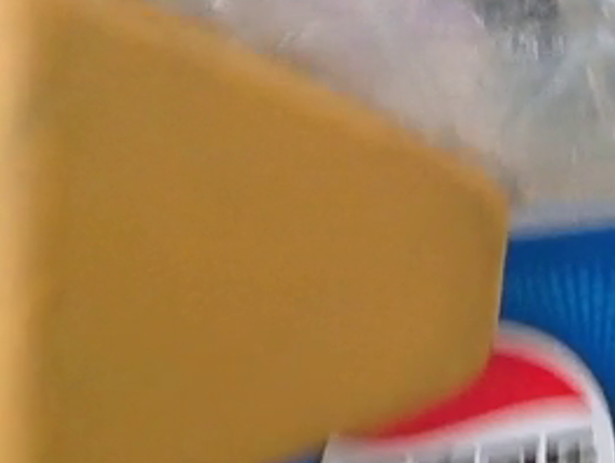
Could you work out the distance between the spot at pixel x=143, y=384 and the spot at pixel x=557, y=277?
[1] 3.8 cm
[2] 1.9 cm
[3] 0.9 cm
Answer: [1]
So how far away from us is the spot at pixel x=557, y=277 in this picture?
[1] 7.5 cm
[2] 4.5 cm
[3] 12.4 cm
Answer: [1]
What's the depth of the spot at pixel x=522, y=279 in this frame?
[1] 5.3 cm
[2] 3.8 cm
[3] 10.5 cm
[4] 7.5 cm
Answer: [4]
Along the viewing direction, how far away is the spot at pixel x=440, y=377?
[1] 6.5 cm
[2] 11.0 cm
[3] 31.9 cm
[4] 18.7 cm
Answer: [1]
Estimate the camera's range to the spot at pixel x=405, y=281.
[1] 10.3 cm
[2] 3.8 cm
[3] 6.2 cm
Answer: [3]
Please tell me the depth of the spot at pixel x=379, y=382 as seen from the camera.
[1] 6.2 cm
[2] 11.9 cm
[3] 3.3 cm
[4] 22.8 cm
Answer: [1]
